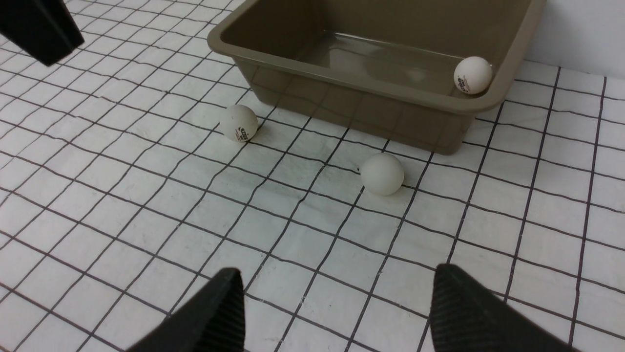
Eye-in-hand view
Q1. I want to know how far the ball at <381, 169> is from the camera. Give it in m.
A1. 0.397 m.

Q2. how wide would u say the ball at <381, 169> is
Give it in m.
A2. 0.038 m.

